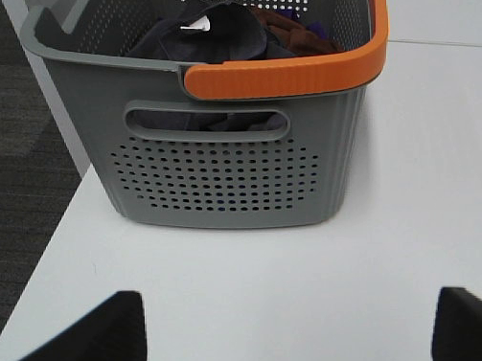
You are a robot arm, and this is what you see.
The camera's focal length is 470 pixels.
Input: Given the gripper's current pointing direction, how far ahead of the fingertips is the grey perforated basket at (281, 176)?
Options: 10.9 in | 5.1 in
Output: 10.9 in
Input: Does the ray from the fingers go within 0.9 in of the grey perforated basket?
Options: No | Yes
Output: No
